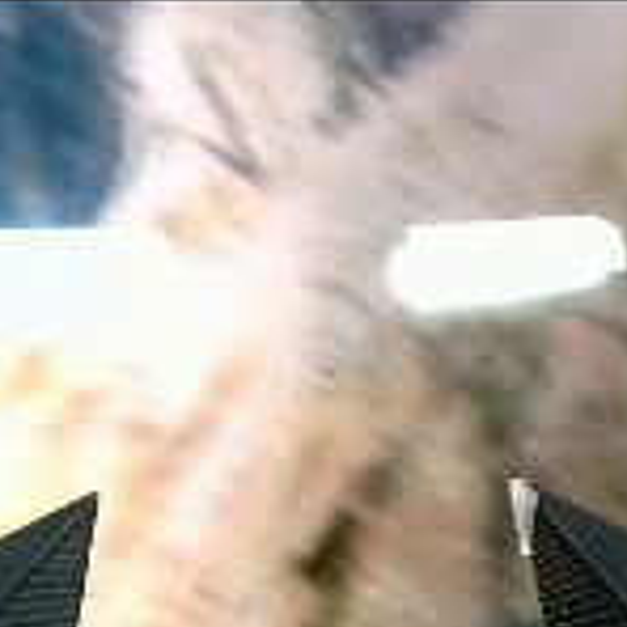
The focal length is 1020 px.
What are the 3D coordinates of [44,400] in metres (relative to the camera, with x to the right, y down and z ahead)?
(-0.099, 0.032, 0.372)

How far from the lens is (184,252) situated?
0.422 m

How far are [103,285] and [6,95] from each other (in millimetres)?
79

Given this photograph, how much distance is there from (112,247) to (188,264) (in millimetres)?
35

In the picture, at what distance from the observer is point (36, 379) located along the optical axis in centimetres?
37.2

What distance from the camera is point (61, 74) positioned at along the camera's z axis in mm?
401

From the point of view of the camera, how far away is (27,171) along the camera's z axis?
384mm

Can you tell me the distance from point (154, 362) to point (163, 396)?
0.046ft

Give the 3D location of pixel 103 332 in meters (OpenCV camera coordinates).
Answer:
(-0.081, 0.007, 0.392)

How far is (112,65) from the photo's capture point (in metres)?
0.416

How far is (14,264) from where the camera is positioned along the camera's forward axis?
0.374 metres

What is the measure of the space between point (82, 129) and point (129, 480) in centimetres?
13.9

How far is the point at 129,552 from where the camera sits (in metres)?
0.382

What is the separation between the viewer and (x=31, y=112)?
38.9 cm

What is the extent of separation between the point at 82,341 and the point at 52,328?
0.013 metres

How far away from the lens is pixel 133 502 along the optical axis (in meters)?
0.387

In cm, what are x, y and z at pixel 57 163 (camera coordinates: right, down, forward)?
(-9.8, -5.8, 39.2)
